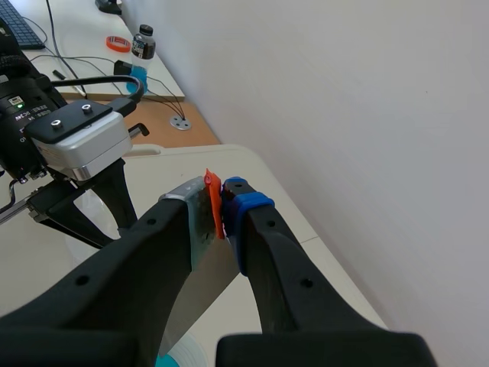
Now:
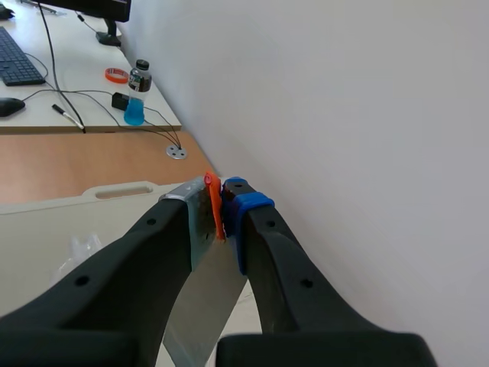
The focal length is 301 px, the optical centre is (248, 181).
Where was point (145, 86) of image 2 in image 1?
[149, 52]
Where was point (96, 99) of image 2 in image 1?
[98, 66]
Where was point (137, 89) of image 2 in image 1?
[140, 56]
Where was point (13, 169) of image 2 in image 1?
hidden
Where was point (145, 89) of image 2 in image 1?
[149, 56]
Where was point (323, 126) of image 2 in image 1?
[333, 93]
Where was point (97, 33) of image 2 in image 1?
[97, 0]
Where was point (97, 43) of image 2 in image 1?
[97, 10]
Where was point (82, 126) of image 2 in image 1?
[84, 93]
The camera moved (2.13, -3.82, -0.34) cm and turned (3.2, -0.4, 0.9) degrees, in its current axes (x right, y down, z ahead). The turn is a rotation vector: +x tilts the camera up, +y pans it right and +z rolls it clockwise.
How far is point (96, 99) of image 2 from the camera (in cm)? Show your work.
Same point in image 1: (98, 66)
Lens distortion: small
Without the rotation = (98, 66) rotated by (-3.2, 0.4, -0.9) degrees = (102, 88)
Parallax in y = 88 - 99 = -11 px
Pixels from centre = 88 - 181 = -93 px
Depth = (focal length * move down - pixels from centre * move ahead) / parallax = (301 * (-3.82) - (-93) * (-0.34)) / (-11) = (-1149.82 - 31.62) / (-11) = -1181.44 / (-11) = 107.4 cm
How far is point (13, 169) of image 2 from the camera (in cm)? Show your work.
Same point in image 1: hidden, so can't triangulate
Depth ~ 74.5 cm
